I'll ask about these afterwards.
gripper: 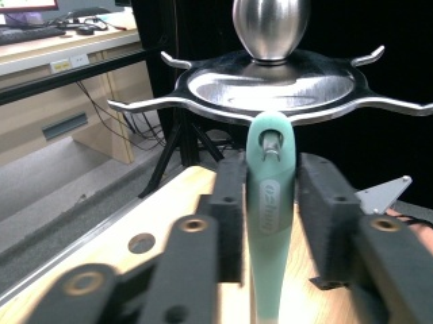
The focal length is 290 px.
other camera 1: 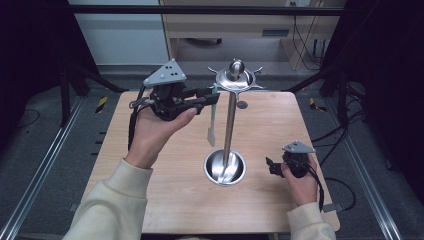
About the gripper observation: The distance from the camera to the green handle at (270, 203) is 0.1 meters.
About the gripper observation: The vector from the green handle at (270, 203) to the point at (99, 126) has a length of 1.8 meters.
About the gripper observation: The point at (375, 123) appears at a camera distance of 1.3 meters.
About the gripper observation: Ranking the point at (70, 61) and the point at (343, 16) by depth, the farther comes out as the point at (70, 61).
